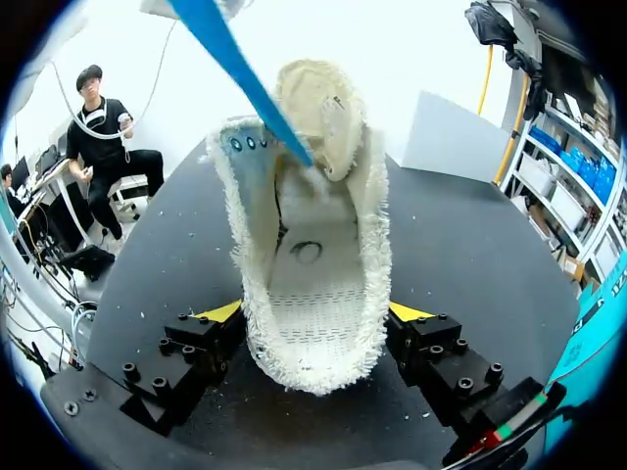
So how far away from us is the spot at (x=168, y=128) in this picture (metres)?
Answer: 1.211m
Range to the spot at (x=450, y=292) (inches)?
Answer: 5.6in
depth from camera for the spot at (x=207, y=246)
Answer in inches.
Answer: 6.3in
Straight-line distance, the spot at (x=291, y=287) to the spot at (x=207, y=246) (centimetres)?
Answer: 8.5cm
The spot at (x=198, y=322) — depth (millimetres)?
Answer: 68mm
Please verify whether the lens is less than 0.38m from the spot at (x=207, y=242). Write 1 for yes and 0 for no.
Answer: 1
